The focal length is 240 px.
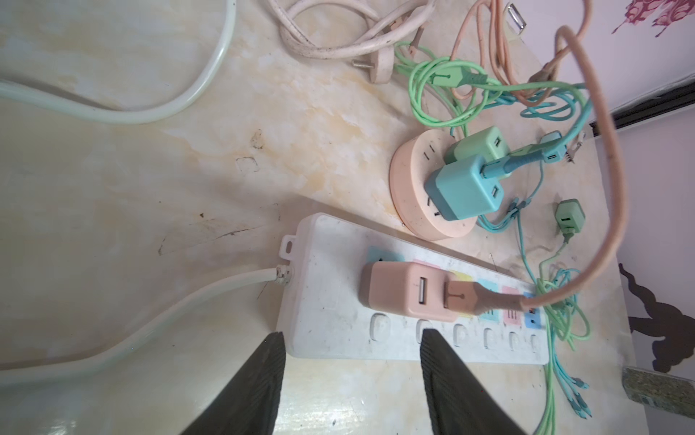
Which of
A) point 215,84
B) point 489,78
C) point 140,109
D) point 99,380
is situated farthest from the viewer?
point 489,78

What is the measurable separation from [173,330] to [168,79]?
0.138 meters

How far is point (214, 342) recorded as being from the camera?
0.452 feet

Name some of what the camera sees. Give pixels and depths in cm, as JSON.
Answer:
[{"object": "white power strip", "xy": [330, 301], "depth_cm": 14.6}, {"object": "pink cube plug", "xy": [406, 294], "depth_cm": 12.3}]

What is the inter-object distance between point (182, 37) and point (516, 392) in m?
0.438

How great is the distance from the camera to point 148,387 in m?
0.120

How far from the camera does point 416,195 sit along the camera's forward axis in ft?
0.680

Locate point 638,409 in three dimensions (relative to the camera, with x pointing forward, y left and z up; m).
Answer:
(0.461, -0.545, -0.361)

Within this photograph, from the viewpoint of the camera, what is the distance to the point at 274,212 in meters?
0.169

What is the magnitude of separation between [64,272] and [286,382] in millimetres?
126

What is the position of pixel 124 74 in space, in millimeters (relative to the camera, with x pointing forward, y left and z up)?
(139, 131, 71)

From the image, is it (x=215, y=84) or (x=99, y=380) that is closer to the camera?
(x=99, y=380)

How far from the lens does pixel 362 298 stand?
0.505 feet

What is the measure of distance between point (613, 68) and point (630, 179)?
277 mm

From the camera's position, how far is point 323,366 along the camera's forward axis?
167 mm

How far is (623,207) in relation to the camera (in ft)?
0.255

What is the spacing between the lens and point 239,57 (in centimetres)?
17.7

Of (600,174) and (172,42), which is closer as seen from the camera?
(172,42)
